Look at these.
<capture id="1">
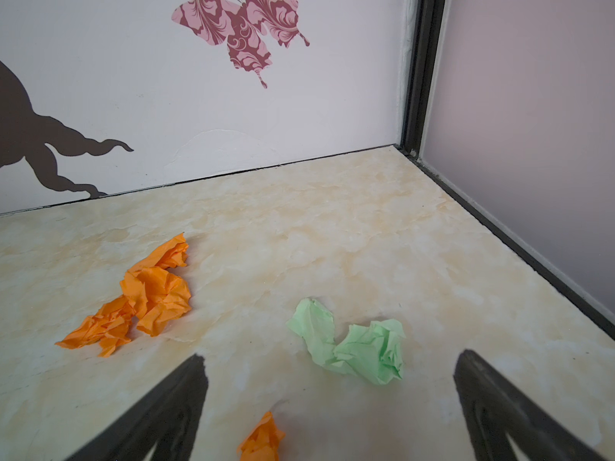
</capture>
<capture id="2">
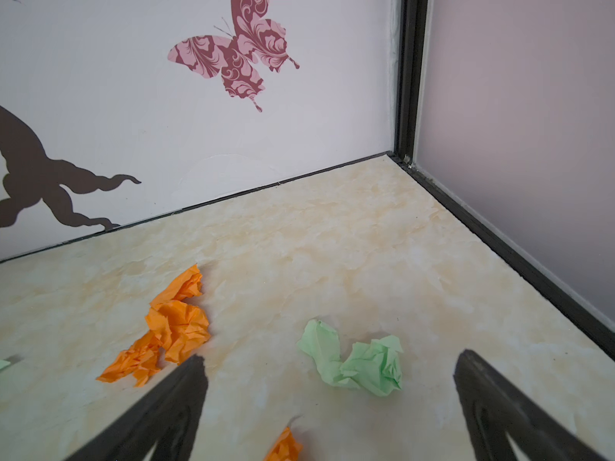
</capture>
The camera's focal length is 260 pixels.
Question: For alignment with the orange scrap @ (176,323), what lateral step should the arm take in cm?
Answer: 15.0 cm to the left

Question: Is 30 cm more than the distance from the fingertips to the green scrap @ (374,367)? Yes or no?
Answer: Yes

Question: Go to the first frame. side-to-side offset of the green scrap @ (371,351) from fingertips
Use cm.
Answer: 3.1 cm to the right

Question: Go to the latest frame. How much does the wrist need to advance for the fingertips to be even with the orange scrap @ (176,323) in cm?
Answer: ~12.5 cm

